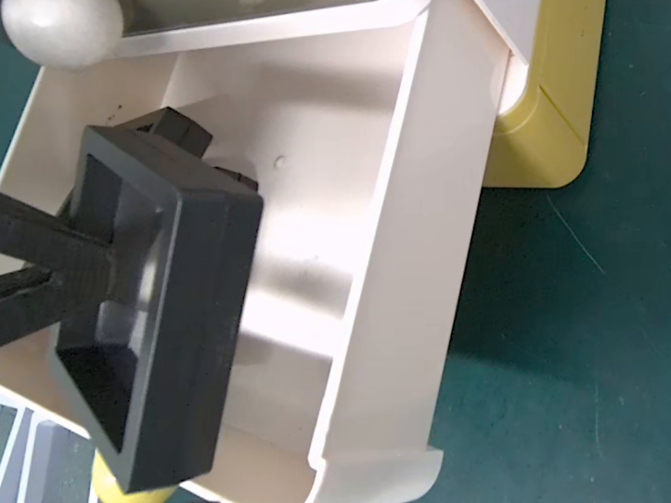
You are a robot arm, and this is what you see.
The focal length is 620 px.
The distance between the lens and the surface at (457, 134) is 19 cm.
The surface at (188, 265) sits 17 cm from the camera.
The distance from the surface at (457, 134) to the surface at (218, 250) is 8 cm.
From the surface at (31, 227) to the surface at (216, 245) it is 6 cm.
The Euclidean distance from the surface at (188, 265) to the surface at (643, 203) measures 19 cm.
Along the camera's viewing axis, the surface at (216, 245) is 17 cm out.
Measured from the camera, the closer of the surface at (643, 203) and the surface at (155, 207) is the surface at (155, 207).
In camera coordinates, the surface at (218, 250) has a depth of 17 cm.
